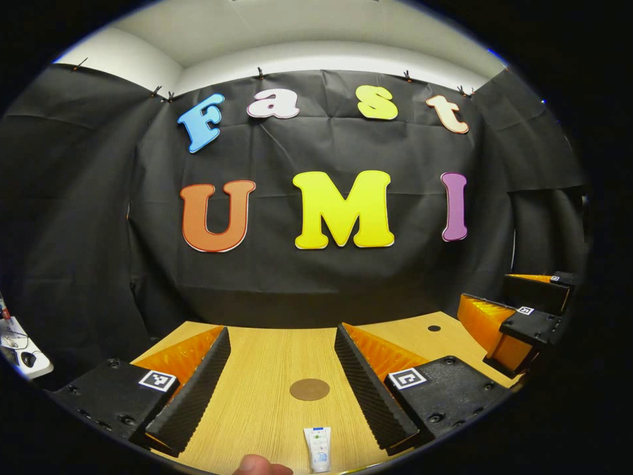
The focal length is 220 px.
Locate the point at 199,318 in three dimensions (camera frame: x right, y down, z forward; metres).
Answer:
(-0.432, 0.352, 0.651)

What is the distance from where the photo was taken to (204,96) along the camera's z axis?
675mm

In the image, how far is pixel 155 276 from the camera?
2.086 ft

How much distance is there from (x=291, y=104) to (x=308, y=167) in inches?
13.66

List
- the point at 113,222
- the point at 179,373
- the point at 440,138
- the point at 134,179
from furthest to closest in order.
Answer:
the point at 440,138, the point at 134,179, the point at 113,222, the point at 179,373

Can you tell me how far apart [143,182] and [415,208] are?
1065 mm

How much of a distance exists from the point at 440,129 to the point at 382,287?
81.1cm

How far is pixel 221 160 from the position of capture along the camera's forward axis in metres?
0.692

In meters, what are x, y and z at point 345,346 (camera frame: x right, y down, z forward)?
(0.021, 0.079, 0.119)

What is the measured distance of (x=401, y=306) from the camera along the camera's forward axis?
2.366 ft

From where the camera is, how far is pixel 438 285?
73.6 cm

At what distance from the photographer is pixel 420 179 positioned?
72.4 centimetres

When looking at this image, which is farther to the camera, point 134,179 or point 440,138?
point 440,138

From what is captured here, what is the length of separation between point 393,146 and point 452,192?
31.0cm

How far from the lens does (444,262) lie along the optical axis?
73.2 centimetres

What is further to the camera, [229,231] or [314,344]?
[229,231]

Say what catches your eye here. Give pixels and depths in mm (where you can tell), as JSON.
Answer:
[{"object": "round brown coaster", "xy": [310, 389], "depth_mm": 357}, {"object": "white toothpaste tube", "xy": [318, 448]}, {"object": "mouse", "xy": [28, 359]}, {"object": "wooden desktop", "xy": [261, 356], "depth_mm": 486}]

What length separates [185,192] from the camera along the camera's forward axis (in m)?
0.670
